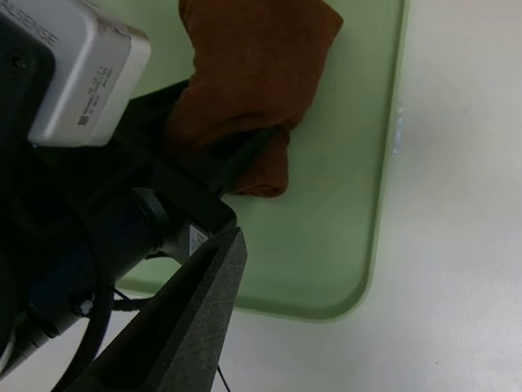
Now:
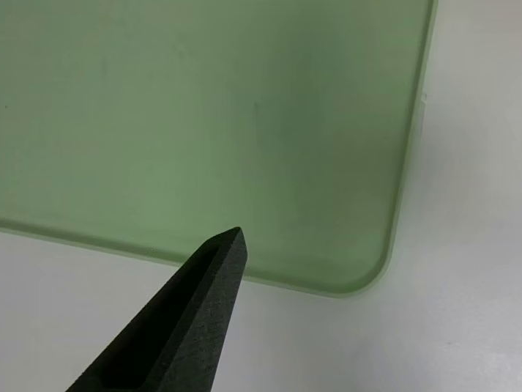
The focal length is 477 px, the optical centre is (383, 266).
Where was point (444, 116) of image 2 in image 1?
[421, 127]
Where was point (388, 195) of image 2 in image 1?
[366, 213]
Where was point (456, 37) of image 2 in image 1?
[430, 41]
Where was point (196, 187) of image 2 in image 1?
hidden
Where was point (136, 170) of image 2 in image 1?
hidden
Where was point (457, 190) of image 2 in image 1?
[438, 205]
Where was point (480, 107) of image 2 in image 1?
[459, 115]
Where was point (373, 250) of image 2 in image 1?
[354, 271]
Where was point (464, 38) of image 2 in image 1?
[439, 41]
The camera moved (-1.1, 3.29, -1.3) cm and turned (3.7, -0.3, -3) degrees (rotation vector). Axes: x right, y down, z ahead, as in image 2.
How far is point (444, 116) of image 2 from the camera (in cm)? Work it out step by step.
Match in image 1: (421, 127)
Lens distortion: small
Without the rotation = (421, 127) rotated by (-3.7, 0.3, 3) degrees = (429, 162)
Shift in y = 162 - 116 = 46 px
Pixels from centre = 162 - 266 = -104 px
Depth = (focal length * move down - pixels from centre * move ahead) / shift = (477 * 3.29 - (-104) * (-1.3)) / 46 = (1569.33 - 135.2) / 46 = 1434.13 / 46 = 31.2 cm
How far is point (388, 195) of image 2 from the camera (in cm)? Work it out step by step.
Match in image 1: (366, 213)
Lens distortion: small
Without the rotation = (366, 213) rotated by (-3.7, 0.3, 3) degrees = (371, 243)
Shift in y = 243 - 195 = 48 px
Pixels from centre = 243 - 266 = -23 px
Depth = (focal length * move down - pixels from centre * move ahead) / shift = (477 * 3.29 - (-23) * (-1.3)) / 48 = (1569.33 - 29.9) / 48 = 1539.43 / 48 = 32.1 cm
